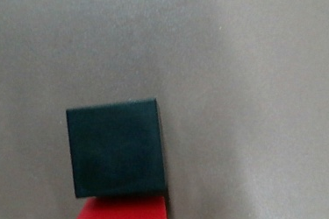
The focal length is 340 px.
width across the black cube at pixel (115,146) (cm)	3.4
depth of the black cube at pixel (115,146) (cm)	12.6
